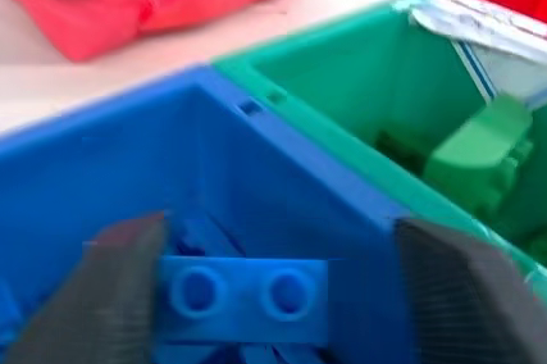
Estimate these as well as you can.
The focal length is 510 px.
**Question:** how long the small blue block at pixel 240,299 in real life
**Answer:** 3.3 cm.

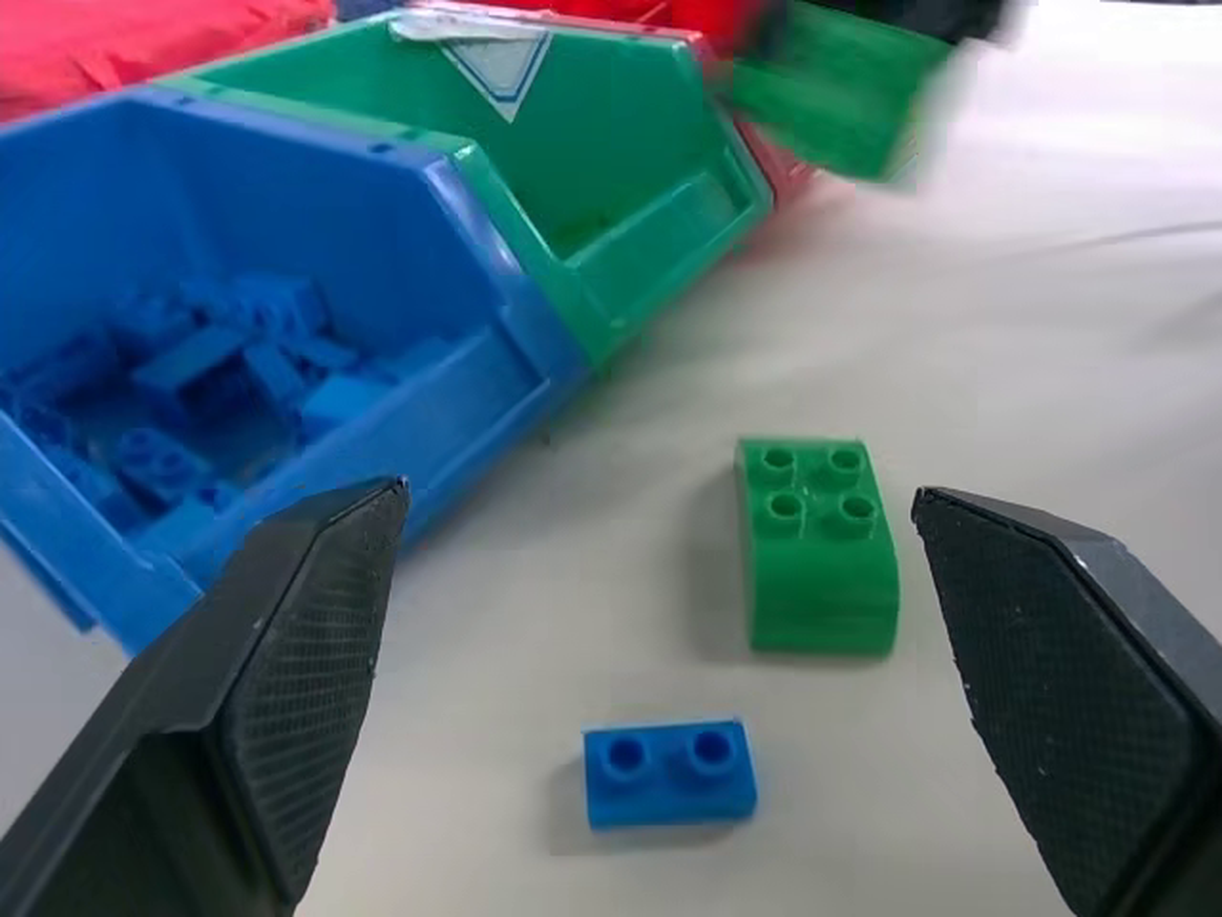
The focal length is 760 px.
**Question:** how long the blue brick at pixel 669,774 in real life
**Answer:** 3.2 cm.

